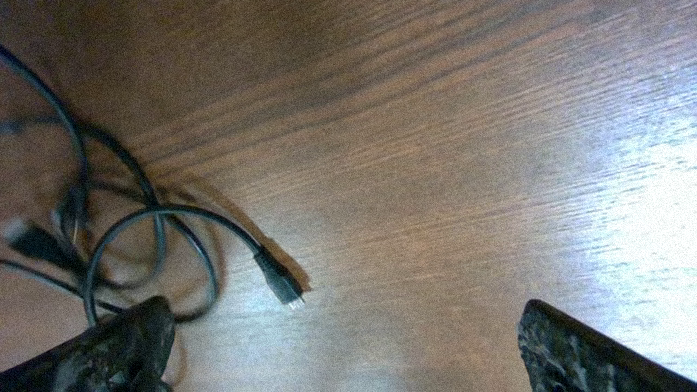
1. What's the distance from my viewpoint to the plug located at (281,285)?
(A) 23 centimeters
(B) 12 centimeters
(A)
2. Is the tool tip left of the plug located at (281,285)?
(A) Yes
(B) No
(B)
